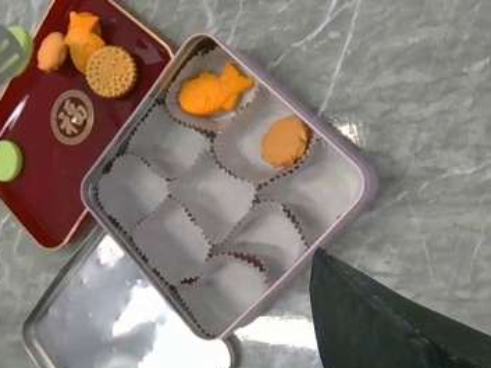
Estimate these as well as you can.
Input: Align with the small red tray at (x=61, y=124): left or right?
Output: left
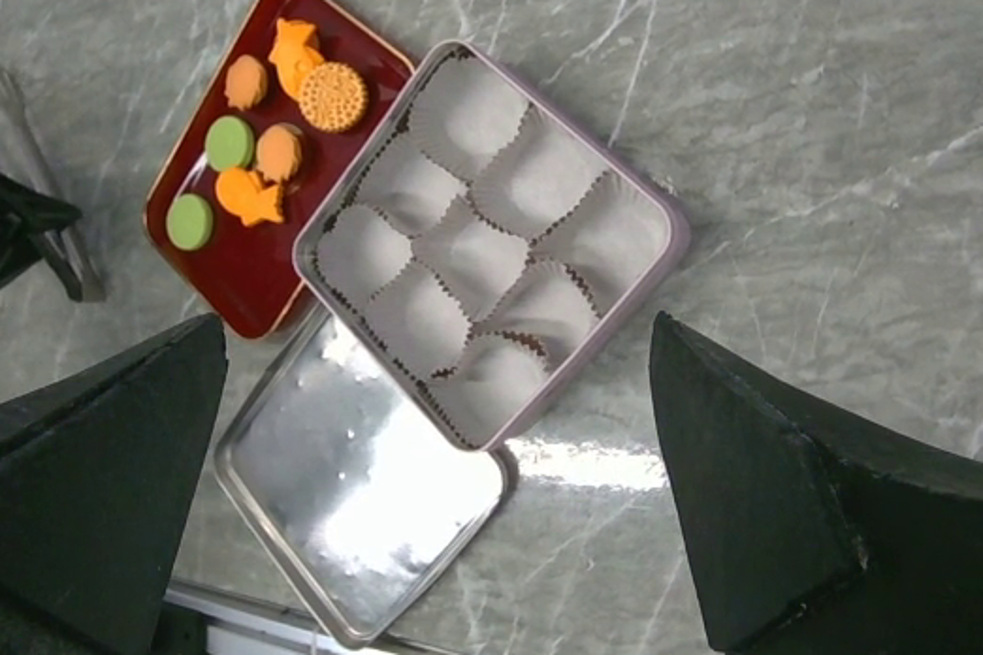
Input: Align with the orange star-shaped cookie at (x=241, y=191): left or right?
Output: left
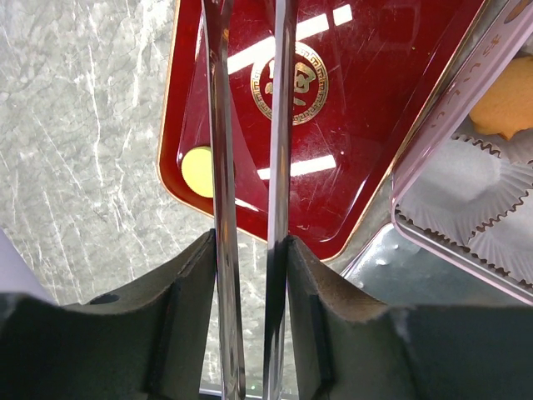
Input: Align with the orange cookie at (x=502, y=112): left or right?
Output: right
